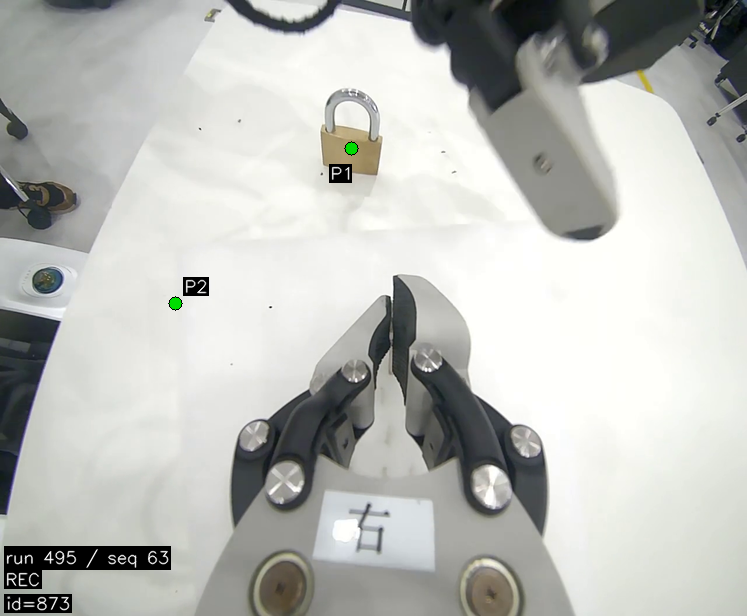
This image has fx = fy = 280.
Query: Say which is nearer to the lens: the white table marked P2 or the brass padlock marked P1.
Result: white table
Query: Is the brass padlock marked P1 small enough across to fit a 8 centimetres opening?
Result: Yep
